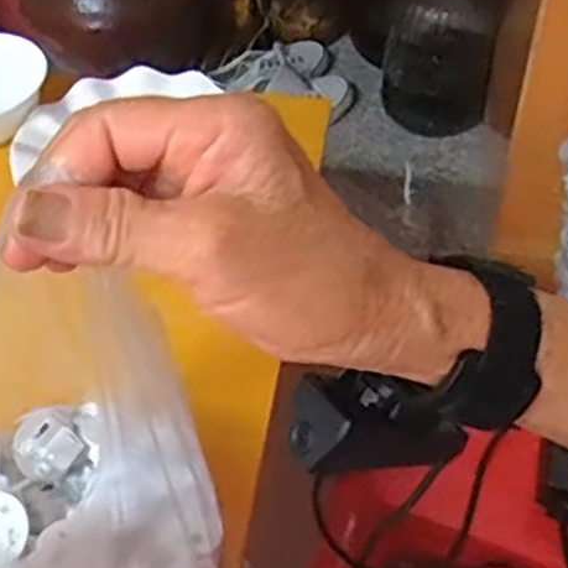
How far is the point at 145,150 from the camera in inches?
10.02

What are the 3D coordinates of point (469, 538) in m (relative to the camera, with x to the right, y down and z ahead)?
(0.150, 0.205, 0.724)

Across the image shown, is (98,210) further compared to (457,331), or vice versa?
(457,331)

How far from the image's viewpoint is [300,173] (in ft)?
0.822

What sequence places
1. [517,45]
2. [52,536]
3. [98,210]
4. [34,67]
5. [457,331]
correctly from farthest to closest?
[517,45], [34,67], [52,536], [457,331], [98,210]

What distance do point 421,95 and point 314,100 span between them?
0.164 metres

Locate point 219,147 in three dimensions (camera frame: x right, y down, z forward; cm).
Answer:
(-1.9, -4.0, 24.5)

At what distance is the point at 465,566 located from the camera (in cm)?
74.6

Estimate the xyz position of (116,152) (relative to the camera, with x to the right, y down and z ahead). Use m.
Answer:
(-0.051, -0.040, 0.257)

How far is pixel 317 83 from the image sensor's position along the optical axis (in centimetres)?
136.1

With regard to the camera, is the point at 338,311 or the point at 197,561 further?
the point at 197,561

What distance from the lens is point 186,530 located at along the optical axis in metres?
0.393

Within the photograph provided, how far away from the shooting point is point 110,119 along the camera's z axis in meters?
0.254

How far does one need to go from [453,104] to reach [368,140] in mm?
143

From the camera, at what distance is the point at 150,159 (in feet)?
0.839

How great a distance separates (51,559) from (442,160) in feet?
3.403

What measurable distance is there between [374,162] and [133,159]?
3.564ft

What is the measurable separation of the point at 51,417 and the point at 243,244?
22.1 centimetres

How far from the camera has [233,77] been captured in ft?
4.446

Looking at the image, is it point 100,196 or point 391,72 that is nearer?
point 100,196

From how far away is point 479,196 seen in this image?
125.1 cm

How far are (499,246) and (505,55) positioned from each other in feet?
1.011

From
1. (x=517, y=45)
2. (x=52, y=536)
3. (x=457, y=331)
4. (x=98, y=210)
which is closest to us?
(x=98, y=210)
